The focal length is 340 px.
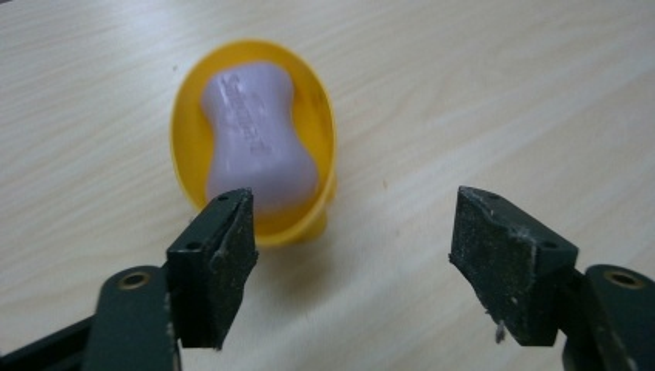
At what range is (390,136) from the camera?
0.225 m

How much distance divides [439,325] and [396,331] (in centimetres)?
2.1

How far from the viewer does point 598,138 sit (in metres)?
0.220

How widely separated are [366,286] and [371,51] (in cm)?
19.1

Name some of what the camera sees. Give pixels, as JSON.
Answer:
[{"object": "bright yellow oval dish", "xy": [325, 124]}]

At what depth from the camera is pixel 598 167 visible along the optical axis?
8.19 inches

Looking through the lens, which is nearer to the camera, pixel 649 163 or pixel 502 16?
pixel 649 163

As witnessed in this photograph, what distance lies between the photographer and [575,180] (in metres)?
0.203

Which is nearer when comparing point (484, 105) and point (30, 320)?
point (30, 320)

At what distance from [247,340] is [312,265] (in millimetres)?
48

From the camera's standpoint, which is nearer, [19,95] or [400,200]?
[400,200]

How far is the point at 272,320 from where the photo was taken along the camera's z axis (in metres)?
0.163

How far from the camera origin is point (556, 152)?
0.215 metres

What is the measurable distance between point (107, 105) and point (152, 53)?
0.063 metres

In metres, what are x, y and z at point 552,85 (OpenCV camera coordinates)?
(0.167, -0.074, 0.247)

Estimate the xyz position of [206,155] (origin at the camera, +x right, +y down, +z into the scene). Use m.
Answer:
(-0.060, -0.015, 0.167)

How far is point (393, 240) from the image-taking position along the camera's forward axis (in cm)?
18.5

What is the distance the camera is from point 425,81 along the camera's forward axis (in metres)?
0.253
